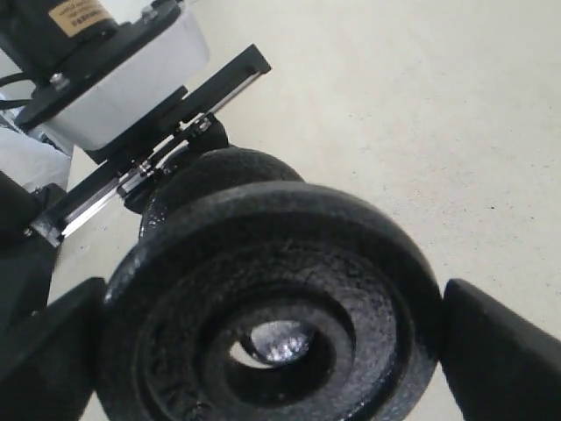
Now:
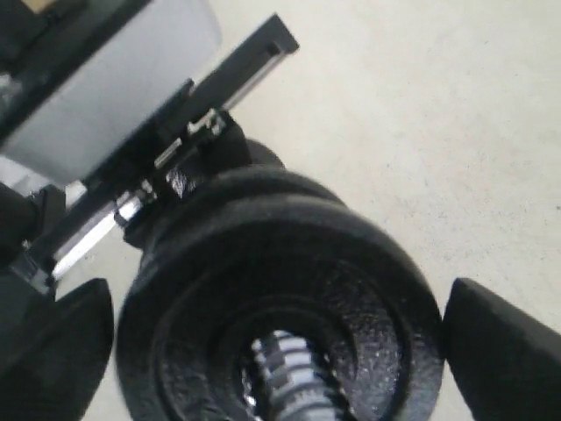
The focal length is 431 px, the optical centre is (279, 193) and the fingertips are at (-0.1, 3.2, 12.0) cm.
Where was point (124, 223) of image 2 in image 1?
[125, 194]
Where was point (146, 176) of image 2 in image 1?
[146, 158]
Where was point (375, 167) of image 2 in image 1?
[343, 173]
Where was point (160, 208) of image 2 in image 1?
[155, 181]
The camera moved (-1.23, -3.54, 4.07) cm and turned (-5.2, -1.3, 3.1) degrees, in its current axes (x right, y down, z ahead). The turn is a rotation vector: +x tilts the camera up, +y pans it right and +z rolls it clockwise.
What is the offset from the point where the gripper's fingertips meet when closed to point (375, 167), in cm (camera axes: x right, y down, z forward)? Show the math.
Match in image 1: (343, 173)
Lens distortion: small
Corrected for the turn = (343, 173) rotated by (5.2, 1.3, -3.1) degrees = (351, 130)
Shift in y = 130 - 167 = -37 px
Pixels from centre = 130 - 193 = -63 px
Depth = (focal length * move down - pixels from centre * move ahead) / shift = (431 * (-3.54) - (-63) * 4.07) / (-37) = (-1525.74 - (-256.41)) / (-37) = -1269.33 / (-37) = 34.3 cm
Right of the camera = (x - centre x) * depth / focal length = (375 - 279) * 34.3 / 431 = 7.6 cm
Down from the camera = (y - centre y) * depth / focal length = (167 - 193) * 34.3 / 431 = -2.1 cm
From the fingertips = (right, down, depth) - fingertips = (7.6, -2.1, 34.3) - (-0.1, 3.2, 12.0) = (7.7, -5.3, 22.3) cm
Between the fingers? no
